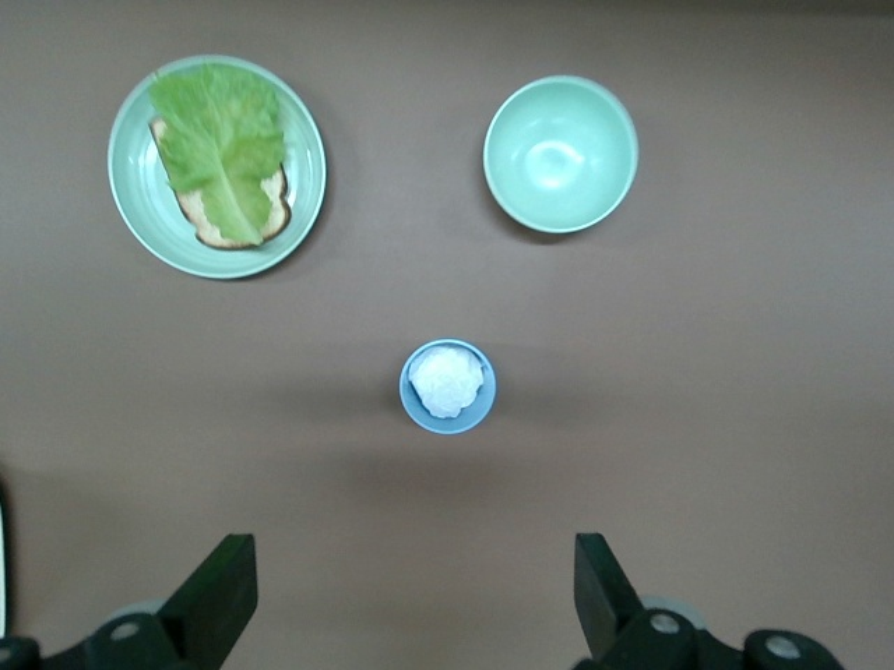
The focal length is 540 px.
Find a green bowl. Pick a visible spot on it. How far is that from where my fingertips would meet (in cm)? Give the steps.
Where the fingertips would meet: at (417, 545), depth ≈ 16.4 cm
Green bowl: at (560, 143), depth ≈ 51.3 cm
Forward = object depth − fingertip depth = 51.3 − 16.4 = 34.9 cm
Right of the fingertips ≈ 11.4 cm
Down from the fingertips ≈ -25.0 cm
Total distance = √(forward² + right² + down²) = √(34.9² + 11.4² + (-25.0)²) = 44.4 cm
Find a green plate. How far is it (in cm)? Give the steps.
Position in the image: (137, 177)
Edges: (136, 86), (296, 246)
Apparent size = √((296 − 136)² + (246 − 86)²) = 226 px
Real size ≈ 20.4 cm
Depth = focal length × real size / apparent size = 540 × 20.4 / 226 = 48.7 cm
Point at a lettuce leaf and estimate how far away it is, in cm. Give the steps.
Position in the image: (221, 145)
Edges: (208, 64), (238, 240)
Apparent size = √((238 − 208)² + (240 − 64)²) = 179 px
Real size ≈ 16.7 cm
Depth = focal length × real size / apparent size = 540 × 16.7 / 179 = 50.4 cm
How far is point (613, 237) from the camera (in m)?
0.536
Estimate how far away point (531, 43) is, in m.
0.514
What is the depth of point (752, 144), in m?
0.529
